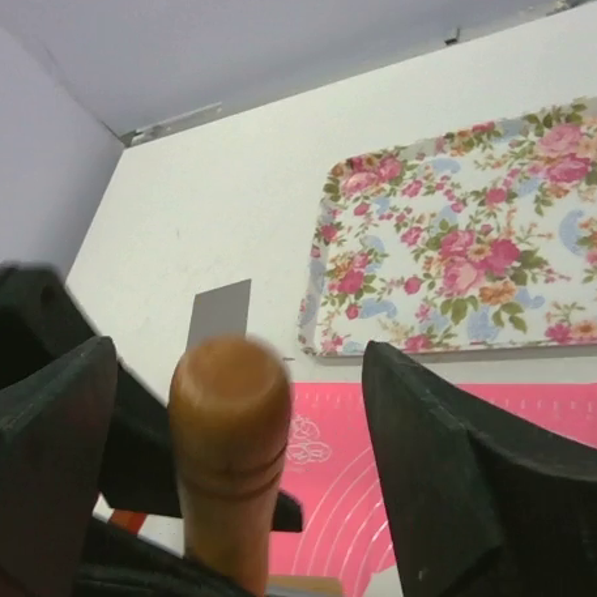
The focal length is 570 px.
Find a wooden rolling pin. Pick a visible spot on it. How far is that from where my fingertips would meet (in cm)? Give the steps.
Where the fingertips would meet: at (237, 352), depth ≈ 14.9 cm
Wooden rolling pin: at (227, 388), depth ≈ 12.0 cm
Ahead = object depth − fingertip depth = 12.0 − 14.9 = -2.9 cm
Right of the fingertips ≈ -0.1 cm
Down from the fingertips ≈ 0.4 cm
Straight-line distance = √(ahead² + right² + down²) = √((-2.9)² + (-0.1)² + 0.4²) = 2.9 cm
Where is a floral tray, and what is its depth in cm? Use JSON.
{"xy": [524, 231], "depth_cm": 42.4}
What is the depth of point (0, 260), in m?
0.755
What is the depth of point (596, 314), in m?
0.365
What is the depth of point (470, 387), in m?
0.389
